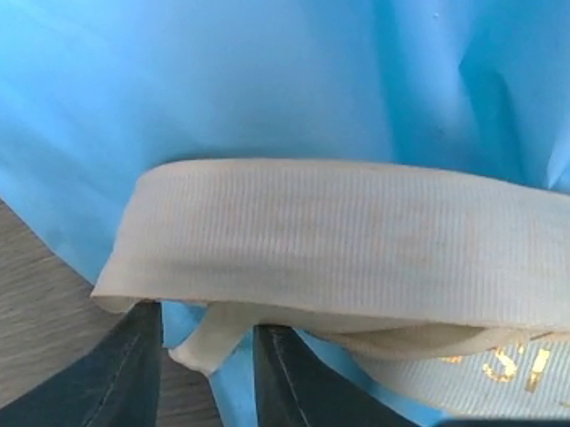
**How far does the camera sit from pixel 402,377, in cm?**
15.8 centimetres

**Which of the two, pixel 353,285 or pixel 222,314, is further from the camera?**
Pixel 222,314

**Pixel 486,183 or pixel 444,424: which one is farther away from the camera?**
Pixel 486,183

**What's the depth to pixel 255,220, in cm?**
13.0 centimetres

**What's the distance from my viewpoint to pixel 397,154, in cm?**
15.3 centimetres

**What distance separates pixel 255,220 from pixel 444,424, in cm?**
9.5 centimetres

